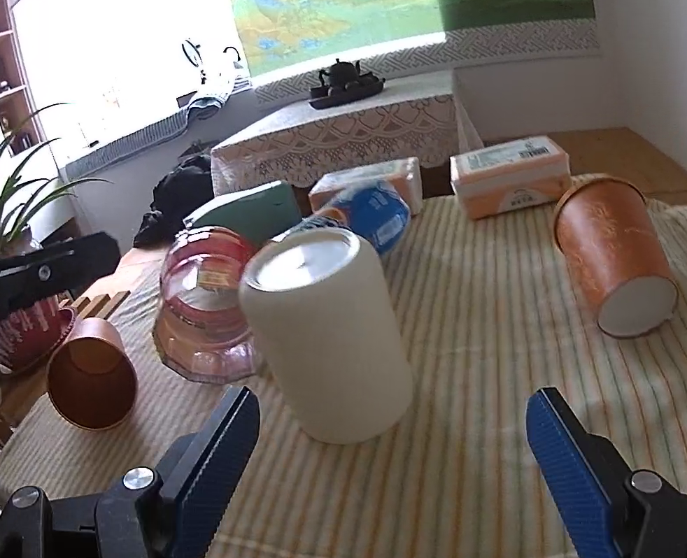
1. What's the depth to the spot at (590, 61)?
1.35 m.
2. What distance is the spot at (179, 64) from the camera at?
2.42 m.
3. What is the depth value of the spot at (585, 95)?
1.44 m.
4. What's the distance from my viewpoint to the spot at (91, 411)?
0.29 m.
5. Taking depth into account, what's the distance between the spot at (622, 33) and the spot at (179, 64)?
2.50 m.
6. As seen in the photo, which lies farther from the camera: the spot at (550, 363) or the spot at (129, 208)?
The spot at (129, 208).
